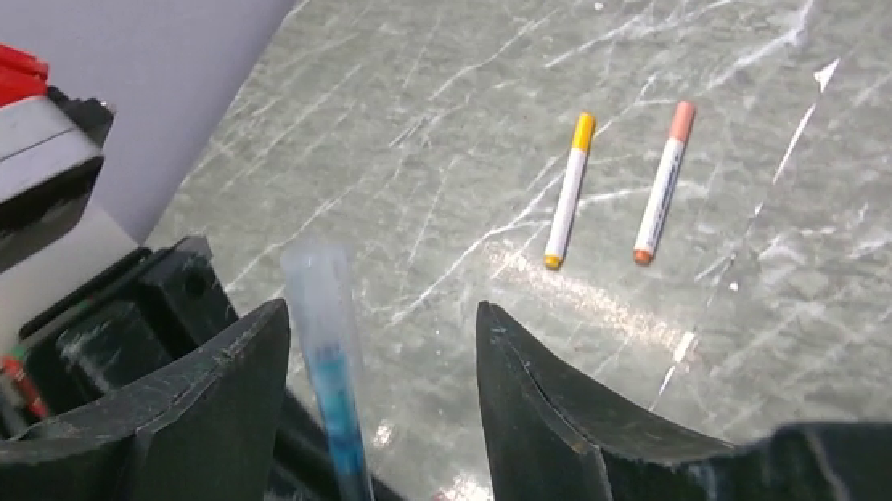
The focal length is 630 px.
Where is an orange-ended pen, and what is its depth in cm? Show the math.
Pixel: (651, 227)
Opposite edges: (640, 264), (688, 102)
Span in the image = sqrt((688 - 640)^2 + (264 - 102)^2) = 169 px
Real span ≈ 12.5 cm
Depth = focal length * real span / span in the image = 630 * 12.5 / 169 = 46.6 cm
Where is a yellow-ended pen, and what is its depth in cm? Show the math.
Pixel: (584, 132)
Opposite edges: (551, 268), (589, 114)
Span in the image = sqrt((589 - 551)^2 + (268 - 114)^2) = 159 px
Real span ≈ 12.5 cm
Depth = focal length * real span / span in the image = 630 * 12.5 / 159 = 49.5 cm
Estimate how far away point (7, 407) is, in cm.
17.7
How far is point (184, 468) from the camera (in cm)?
8.1
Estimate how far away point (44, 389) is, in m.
0.169
